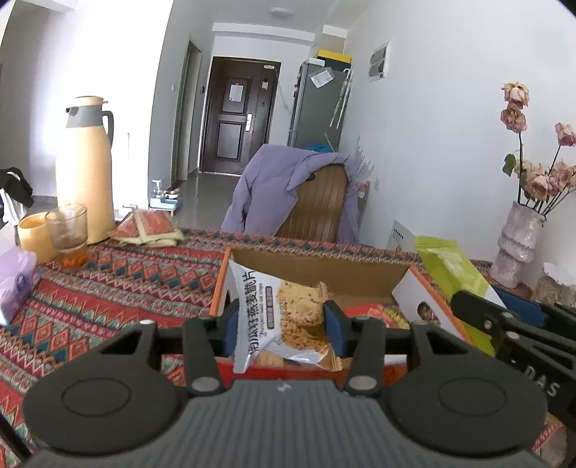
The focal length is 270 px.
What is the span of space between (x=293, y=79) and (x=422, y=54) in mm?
3316

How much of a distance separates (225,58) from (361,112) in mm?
2987

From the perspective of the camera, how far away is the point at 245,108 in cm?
423.5

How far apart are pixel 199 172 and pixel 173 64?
2.205 meters

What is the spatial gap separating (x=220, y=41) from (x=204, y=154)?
82.69 inches

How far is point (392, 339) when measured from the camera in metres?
0.092

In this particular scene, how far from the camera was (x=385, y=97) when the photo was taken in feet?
5.827

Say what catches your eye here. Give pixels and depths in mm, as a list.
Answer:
- jacket [266,187]: 1157 mm
- box [317,268]: 452 mm
- tablecloth [108,274]: 398 mm
- jug [85,169]: 419 mm

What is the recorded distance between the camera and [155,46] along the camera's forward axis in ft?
6.175

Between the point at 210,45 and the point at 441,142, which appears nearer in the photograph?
the point at 441,142

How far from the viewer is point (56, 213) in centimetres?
34.8

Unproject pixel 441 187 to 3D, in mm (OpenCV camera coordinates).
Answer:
(777, -260, 1157)

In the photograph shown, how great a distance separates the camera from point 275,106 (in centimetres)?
424.0

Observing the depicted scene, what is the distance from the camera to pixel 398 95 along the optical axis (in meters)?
1.570

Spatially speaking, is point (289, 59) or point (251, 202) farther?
point (289, 59)

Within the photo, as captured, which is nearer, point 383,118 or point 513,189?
point 513,189

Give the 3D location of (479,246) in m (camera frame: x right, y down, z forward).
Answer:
(0.785, 0.028, 0.878)

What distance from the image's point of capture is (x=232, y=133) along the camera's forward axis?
4365 millimetres
